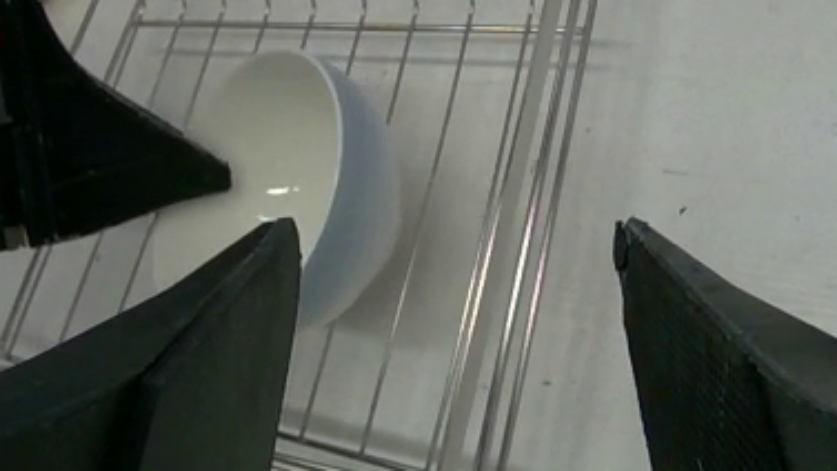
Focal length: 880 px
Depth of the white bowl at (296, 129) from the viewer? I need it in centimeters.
37.3 cm.

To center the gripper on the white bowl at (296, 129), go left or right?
Left.

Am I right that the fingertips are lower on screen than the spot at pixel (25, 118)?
Yes.

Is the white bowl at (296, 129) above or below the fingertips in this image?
Above.

